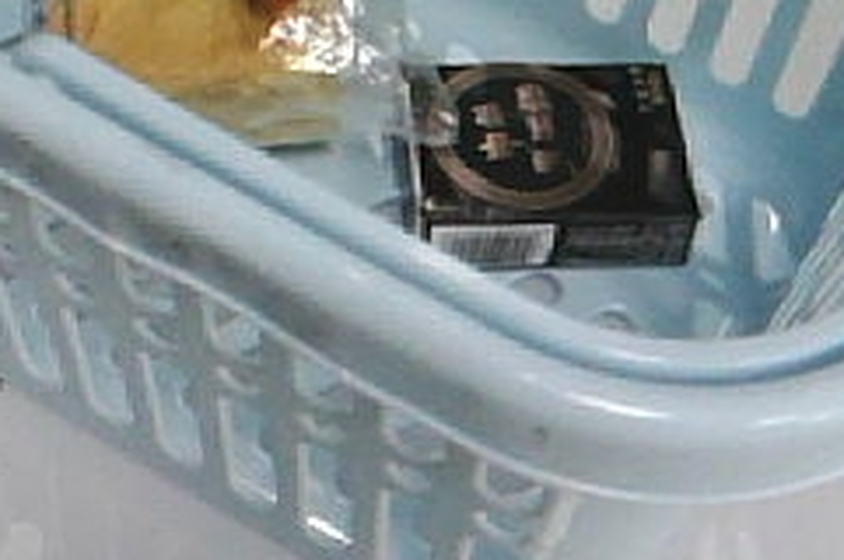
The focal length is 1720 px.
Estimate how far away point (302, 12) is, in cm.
41.4
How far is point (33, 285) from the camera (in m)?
0.348
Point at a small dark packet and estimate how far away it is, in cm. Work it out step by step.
Location: (537, 162)
Opposite edges: (411, 166), (688, 166)
Size in the image = 688 - 411 = 277 px
True size ≈ 7.1 cm
Depth = focal length · true size / size in the image = 1720 · 7.1 / 277 = 44.1 cm
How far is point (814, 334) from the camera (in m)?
0.236
